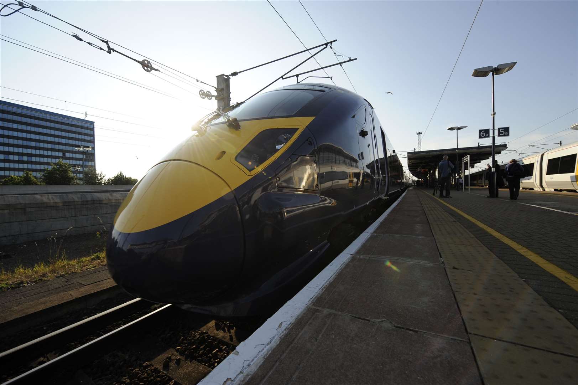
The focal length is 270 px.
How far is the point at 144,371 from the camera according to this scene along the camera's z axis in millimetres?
1954

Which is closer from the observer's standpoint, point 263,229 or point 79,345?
point 263,229

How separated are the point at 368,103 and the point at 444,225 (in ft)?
8.02

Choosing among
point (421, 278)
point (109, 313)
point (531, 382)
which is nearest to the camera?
point (531, 382)

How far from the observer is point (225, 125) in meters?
2.52

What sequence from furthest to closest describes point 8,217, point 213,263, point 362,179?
point 8,217, point 362,179, point 213,263

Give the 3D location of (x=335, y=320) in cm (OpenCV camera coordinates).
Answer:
(26, 73, 156)

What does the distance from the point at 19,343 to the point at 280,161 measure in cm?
281

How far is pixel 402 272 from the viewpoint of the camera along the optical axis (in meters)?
2.31

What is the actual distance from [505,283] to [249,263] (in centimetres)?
193

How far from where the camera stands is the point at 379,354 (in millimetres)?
1274

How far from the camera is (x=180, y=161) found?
2064mm

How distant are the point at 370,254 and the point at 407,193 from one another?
688 inches

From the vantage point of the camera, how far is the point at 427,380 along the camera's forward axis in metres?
1.12

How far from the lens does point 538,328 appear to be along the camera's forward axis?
4.85 feet

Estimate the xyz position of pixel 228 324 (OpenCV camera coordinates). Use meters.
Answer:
(-0.55, 1.19, 2.47)

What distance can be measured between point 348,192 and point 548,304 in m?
1.75

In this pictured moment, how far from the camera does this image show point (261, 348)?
1324 millimetres

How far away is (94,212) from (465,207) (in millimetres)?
10574

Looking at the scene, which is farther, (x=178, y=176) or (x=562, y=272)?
(x=562, y=272)

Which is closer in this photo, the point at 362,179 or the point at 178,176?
the point at 178,176

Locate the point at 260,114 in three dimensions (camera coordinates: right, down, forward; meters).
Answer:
(-0.27, -0.74, 2.60)

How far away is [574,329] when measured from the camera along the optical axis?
146cm
